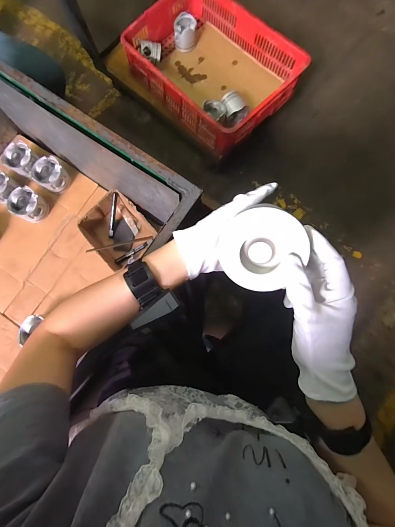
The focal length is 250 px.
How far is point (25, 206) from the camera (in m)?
0.781
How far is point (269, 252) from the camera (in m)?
0.260
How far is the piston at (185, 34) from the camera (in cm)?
107.2
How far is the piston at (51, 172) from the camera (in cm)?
84.2
